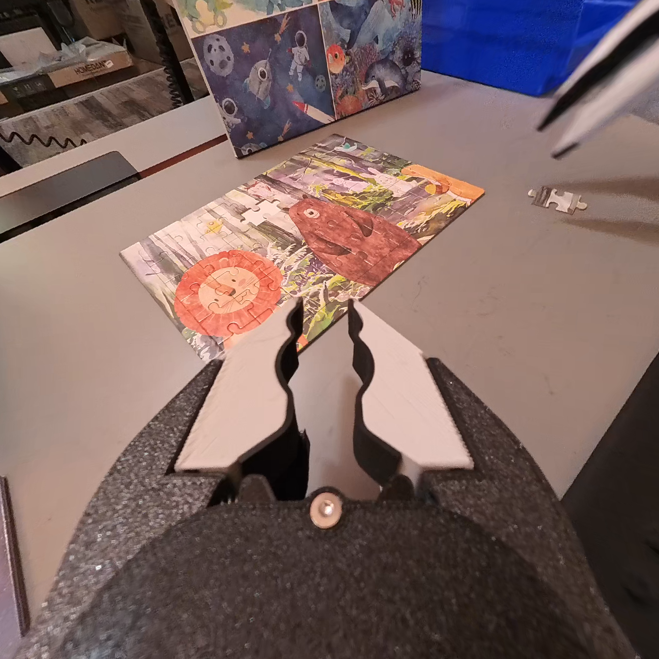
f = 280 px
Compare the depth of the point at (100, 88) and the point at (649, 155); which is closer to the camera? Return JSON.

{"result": "point at (649, 155)"}

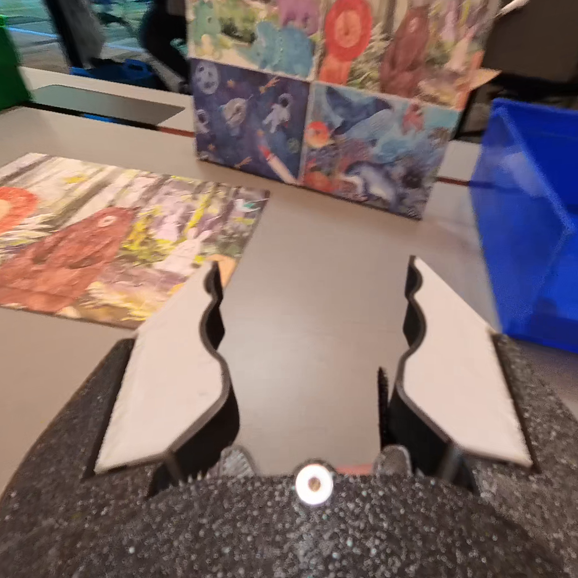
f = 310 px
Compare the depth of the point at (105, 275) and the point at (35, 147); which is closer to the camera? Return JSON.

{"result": "point at (105, 275)"}

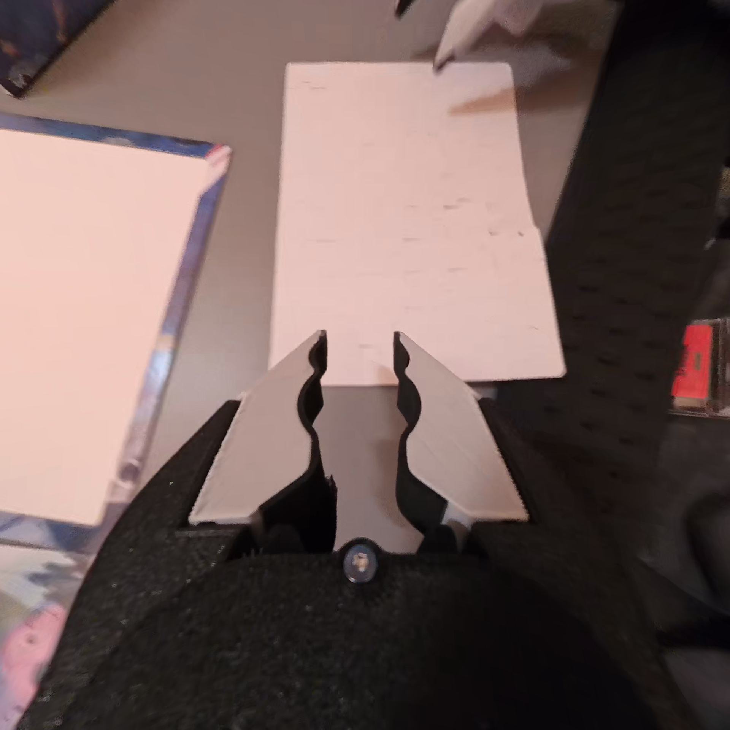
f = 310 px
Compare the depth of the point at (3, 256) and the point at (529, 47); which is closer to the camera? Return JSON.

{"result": "point at (3, 256)"}

